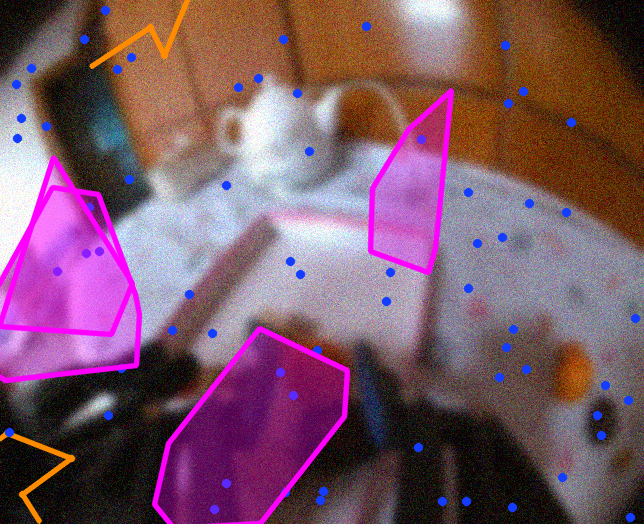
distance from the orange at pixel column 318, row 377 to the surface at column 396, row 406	0.043 m
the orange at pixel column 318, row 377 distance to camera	0.104 m
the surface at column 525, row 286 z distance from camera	0.192 m
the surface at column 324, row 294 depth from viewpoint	0.216 m
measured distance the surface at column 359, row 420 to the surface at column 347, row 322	0.087 m
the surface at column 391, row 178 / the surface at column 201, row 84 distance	0.619 m
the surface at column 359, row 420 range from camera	0.113 m
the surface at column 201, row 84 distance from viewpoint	0.526 m
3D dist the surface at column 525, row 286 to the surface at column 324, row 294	0.210 m
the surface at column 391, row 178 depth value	0.370 m
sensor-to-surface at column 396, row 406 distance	0.071 m
